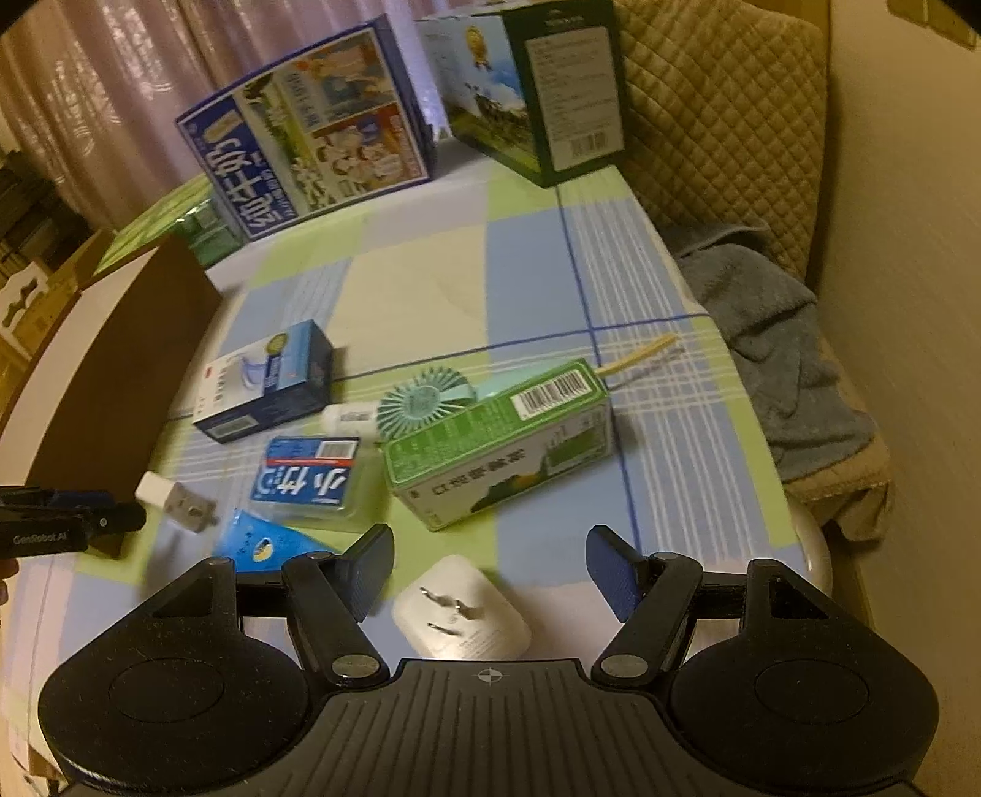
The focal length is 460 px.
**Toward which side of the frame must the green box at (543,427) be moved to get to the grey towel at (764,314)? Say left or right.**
Right

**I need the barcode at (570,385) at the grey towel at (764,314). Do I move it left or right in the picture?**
Right

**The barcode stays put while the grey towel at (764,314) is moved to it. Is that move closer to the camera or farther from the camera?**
Closer

